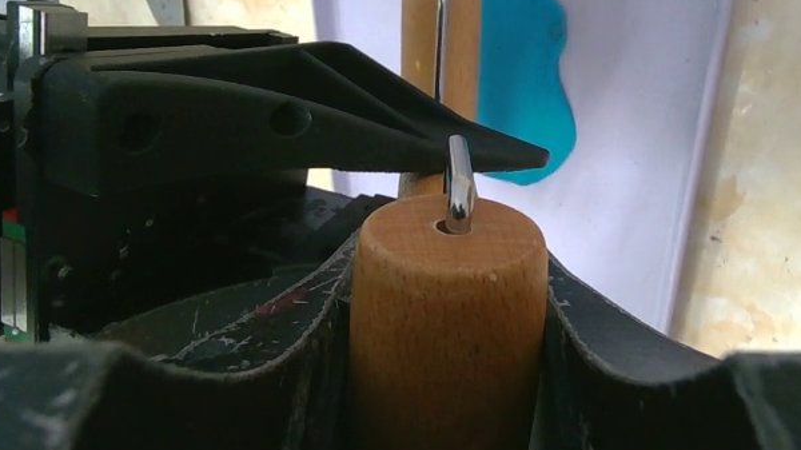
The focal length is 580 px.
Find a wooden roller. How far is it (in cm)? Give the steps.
Pixel: (449, 289)
Opposite edges: (350, 330), (542, 333)
Span in the image = sqrt((542 - 350)^2 + (333 - 330)^2) = 192 px
Real span ≈ 2.7 cm
Depth = focal length * real span / span in the image = 580 * 2.7 / 192 = 8.2 cm
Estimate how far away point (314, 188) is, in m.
0.192
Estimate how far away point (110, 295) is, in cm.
12.7
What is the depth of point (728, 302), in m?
0.235
